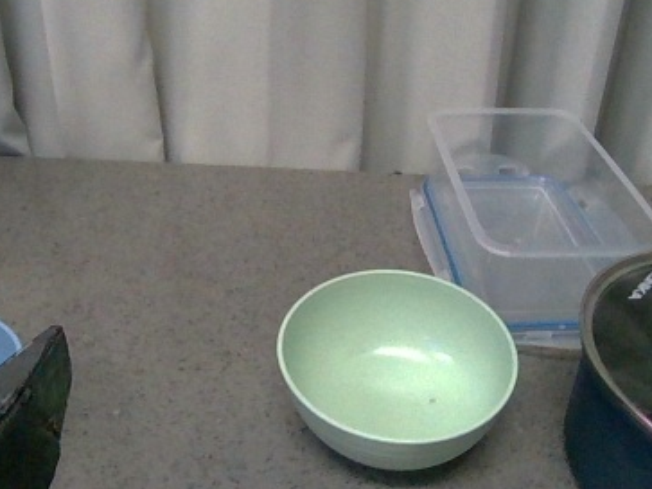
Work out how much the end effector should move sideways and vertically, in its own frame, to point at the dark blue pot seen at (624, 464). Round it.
Right: 15 cm and down: 22 cm.
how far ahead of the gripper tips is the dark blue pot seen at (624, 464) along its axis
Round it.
Approximately 15 cm.
